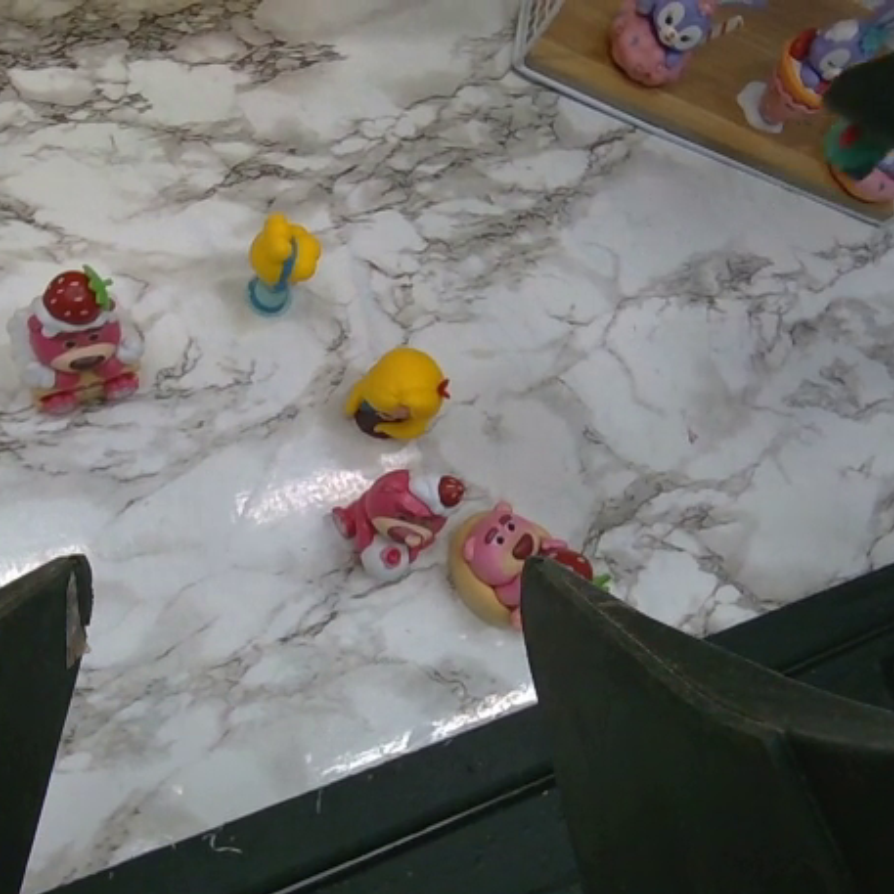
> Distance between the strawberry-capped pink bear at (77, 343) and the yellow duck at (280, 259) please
Roughly 10 centimetres.
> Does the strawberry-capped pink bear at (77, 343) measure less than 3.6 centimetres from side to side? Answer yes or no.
No.
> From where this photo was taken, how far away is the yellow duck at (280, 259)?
Roughly 35 centimetres.
